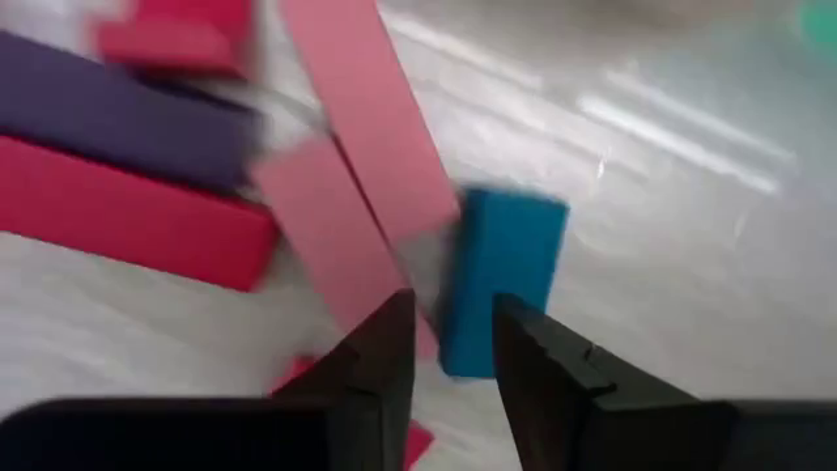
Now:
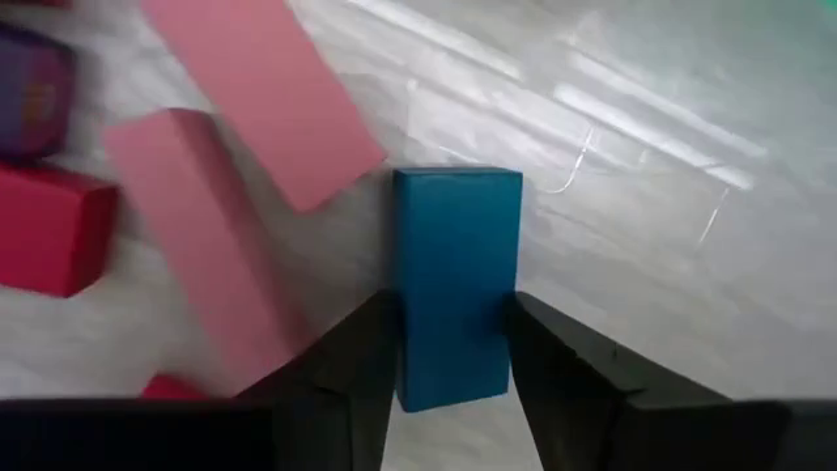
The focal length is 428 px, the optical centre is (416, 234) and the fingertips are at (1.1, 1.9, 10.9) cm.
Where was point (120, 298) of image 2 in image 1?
[274, 294]
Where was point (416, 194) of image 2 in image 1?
[489, 210]
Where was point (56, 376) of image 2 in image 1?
[226, 351]
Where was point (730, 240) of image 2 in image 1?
[756, 240]
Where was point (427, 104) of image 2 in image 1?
[493, 131]
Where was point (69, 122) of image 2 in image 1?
[249, 163]
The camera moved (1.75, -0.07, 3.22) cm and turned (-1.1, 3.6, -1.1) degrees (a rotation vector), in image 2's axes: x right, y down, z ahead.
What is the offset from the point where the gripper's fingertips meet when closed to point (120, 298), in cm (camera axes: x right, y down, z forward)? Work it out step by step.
Same point in image 1: (274, 294)
Lens distortion: small
With the camera's turn undone = (274, 294) rotated by (1.1, -3.6, 1.1) degrees = (243, 284)
Shift in x = 243 - 120 = 123 px
Pixels from centre = 243 - 416 = -173 px
Depth = (focal length · move right - pixels from centre · move ahead) / shift = (428 · 1.75 - (-173) · 3.22) / 123 = (749 - (-557.06)) / 123 = 1306.06 / 123 = 10.6 cm
Right of the camera = (x - centre x) · depth / focal length = (120 - 416) · 10.6 / 428 = -7.3 cm
Down from the camera = (y - centre y) · depth / focal length = (298 - 234) · 10.6 / 428 = 1.6 cm
Offset = (right, down, depth) - fingertips = (-7.3, 1.6, 10.6) - (1.1, 1.9, 10.9) = (-8.4, -0.3, -0.3) cm
Is that point where the fingertips would close? no
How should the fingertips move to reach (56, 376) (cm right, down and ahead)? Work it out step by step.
Same point in image 1: (226, 351)
Lens distortion: small
With the camera's turn undone = (226, 351) rotated by (1.1, -3.6, 1.1) degrees = (192, 342)
Shift in x = 192 - 56 = 136 px
Pixels from centre = 192 - 416 = -224 px
Depth = (focal length · move right - pixels from centre · move ahead) / shift = (428 · 1.75 - (-224) · 3.22) / 136 = (749 - (-721.28)) / 136 = 1470.28 / 136 = 10.8 cm
Right of the camera = (x - centre x) · depth / focal length = (56 - 416) · 10.8 / 428 = -9.1 cm
Down from the camera = (y - centre y) · depth / focal length = (376 - 234) · 10.8 / 428 = 3.6 cm
Offset = (right, down, depth) - fingertips = (-9.1, 3.6, 10.8) - (1.1, 1.9, 10.9) = (-10.2, 1.7, -0.1) cm
Is that point where the fingertips would close? no
